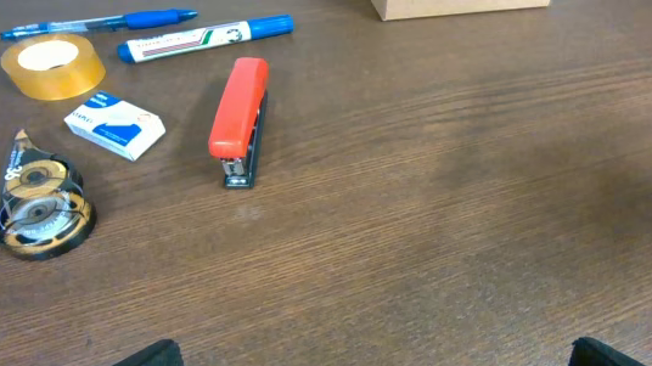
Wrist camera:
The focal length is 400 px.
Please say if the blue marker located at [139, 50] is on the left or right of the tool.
Left, judging by the image.
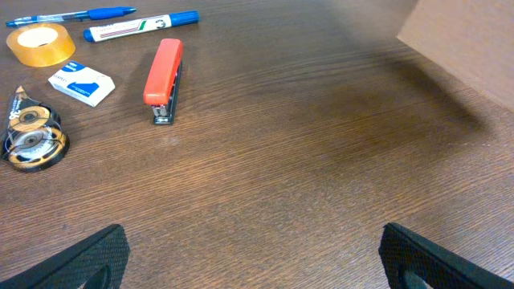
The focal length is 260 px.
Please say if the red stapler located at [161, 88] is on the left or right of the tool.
Left, judging by the image.
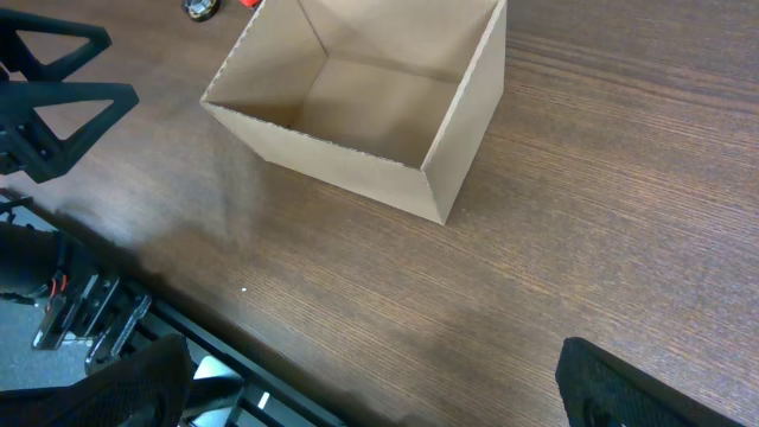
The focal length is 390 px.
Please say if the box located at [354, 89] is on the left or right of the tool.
Left, judging by the image.
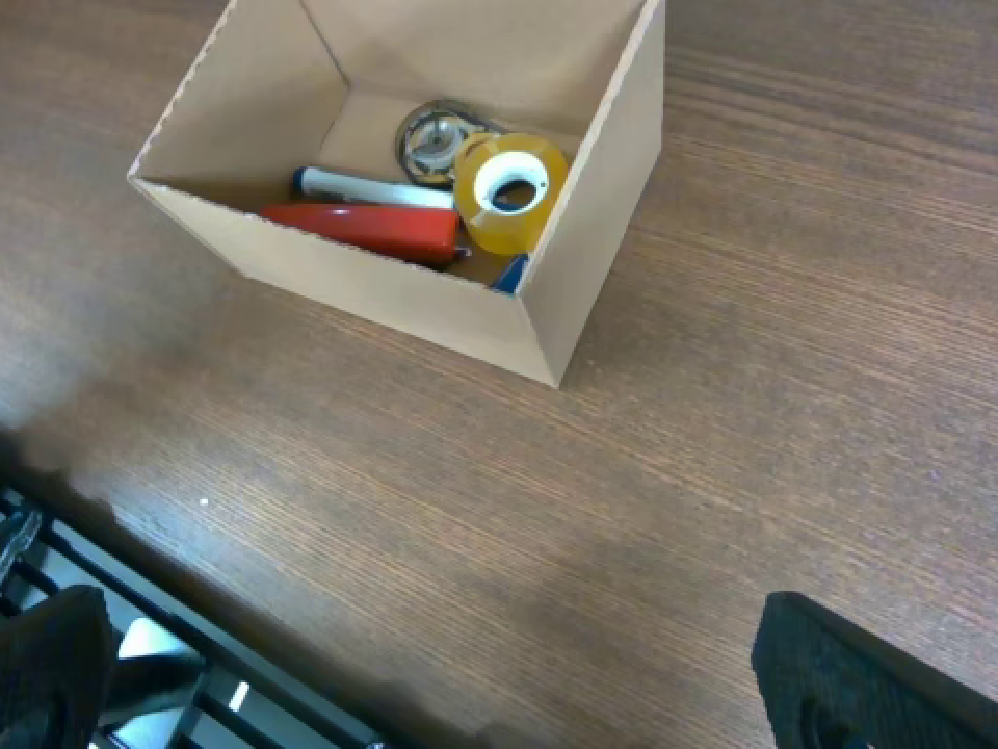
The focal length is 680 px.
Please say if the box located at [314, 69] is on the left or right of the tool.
Left, judging by the image.
